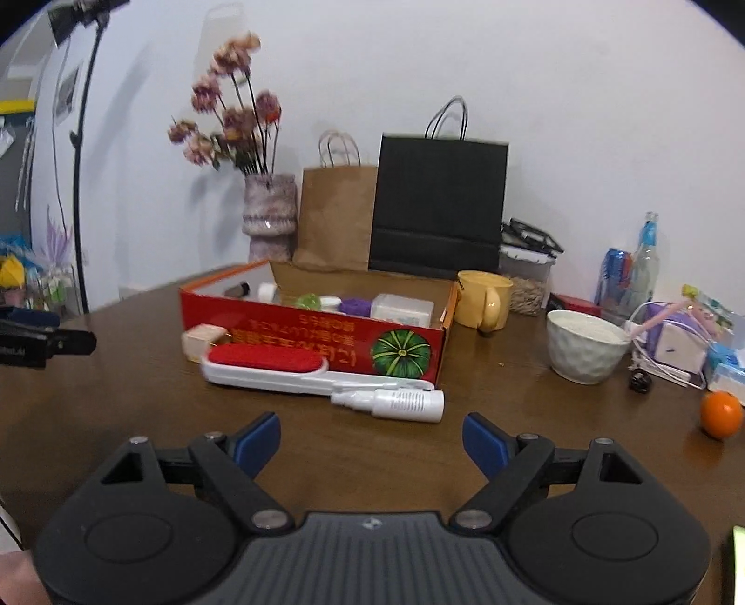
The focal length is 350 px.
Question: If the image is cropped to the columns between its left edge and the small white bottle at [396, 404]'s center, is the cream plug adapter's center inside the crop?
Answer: Yes.

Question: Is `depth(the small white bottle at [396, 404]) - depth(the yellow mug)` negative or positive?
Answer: Negative.

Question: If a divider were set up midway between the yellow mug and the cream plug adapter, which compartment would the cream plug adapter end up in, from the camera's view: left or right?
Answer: Left.

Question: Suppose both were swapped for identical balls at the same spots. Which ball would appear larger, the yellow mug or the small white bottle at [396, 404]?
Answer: The small white bottle.

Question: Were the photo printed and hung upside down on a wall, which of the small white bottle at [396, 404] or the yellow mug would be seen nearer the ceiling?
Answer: The small white bottle.

